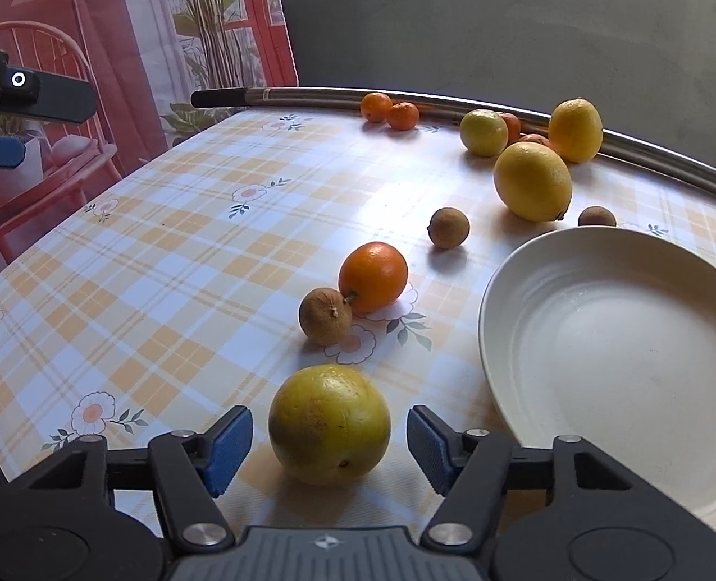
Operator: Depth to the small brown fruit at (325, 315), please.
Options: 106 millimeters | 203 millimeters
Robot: 203 millimeters
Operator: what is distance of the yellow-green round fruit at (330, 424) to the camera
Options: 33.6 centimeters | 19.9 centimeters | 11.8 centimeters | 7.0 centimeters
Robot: 11.8 centimeters
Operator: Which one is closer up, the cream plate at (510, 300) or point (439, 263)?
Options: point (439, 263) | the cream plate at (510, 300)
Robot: the cream plate at (510, 300)
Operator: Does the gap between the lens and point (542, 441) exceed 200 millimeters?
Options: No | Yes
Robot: No
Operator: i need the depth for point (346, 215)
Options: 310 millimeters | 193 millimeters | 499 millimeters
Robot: 310 millimeters
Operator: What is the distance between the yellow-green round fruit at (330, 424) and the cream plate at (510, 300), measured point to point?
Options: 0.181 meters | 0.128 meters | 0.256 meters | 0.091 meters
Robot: 0.128 meters
